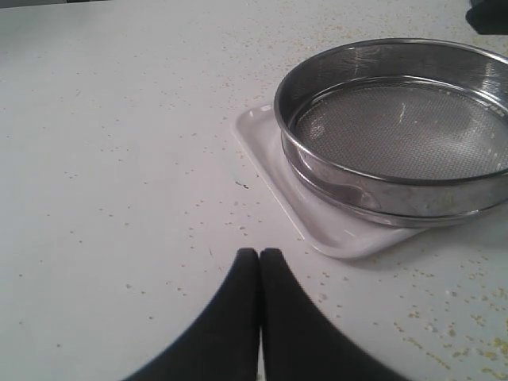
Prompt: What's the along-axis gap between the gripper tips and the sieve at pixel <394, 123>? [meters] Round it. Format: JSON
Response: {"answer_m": 0.26}

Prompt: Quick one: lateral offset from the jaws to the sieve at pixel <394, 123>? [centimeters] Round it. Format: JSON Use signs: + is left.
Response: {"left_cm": -13}

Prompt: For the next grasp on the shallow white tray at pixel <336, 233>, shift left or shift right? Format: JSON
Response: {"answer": "right"}

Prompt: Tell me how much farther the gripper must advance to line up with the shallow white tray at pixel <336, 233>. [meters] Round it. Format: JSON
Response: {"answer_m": 0.15}

